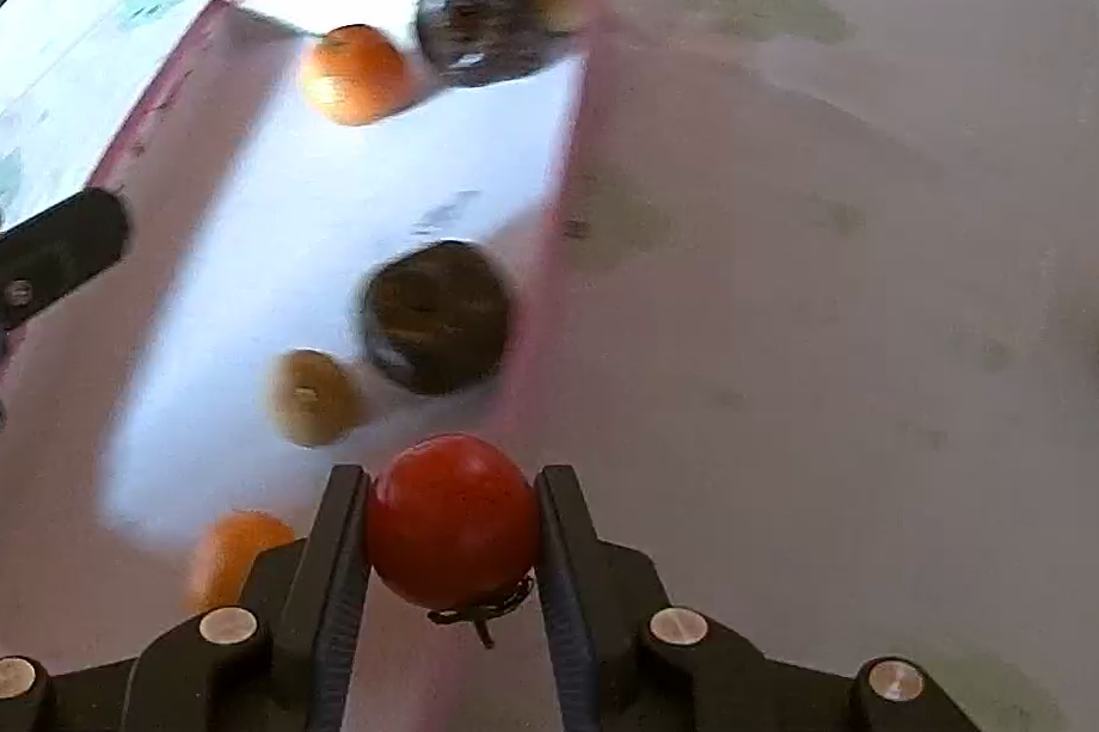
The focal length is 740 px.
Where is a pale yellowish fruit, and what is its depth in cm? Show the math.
Position in the image: (315, 395)
Edges: (291, 352), (336, 441)
Size in the image = √((336 - 291)² + (441 - 352)²) = 100 px
True size ≈ 2.7 cm
Depth = focal length · true size / size in the image = 740 · 2.7 / 100 = 20.0 cm
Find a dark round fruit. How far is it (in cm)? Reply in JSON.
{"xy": [476, 18], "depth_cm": 24.3}
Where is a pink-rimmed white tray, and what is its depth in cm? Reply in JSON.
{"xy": [307, 223], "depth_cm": 25.6}
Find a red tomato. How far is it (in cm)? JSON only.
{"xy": [453, 521], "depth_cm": 10.3}
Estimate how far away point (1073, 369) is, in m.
0.16
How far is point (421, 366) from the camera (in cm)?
18.6
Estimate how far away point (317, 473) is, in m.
0.20
